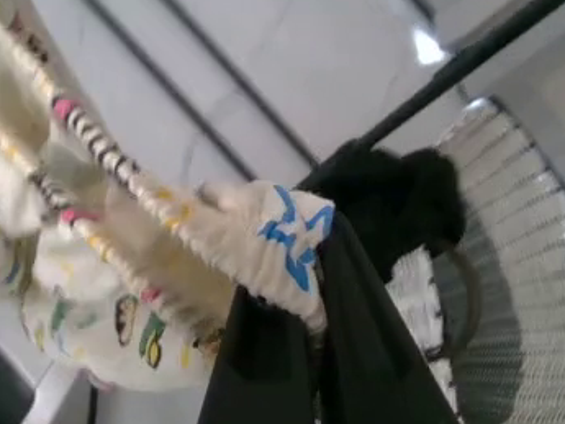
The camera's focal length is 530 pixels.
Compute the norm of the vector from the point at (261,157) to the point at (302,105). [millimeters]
177 mm

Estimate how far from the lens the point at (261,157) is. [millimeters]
1109 mm

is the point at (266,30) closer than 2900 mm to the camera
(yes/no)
Yes

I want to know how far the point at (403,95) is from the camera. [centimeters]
134.1 cm

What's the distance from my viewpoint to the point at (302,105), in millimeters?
1198 mm

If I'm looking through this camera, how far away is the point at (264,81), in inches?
46.3 in

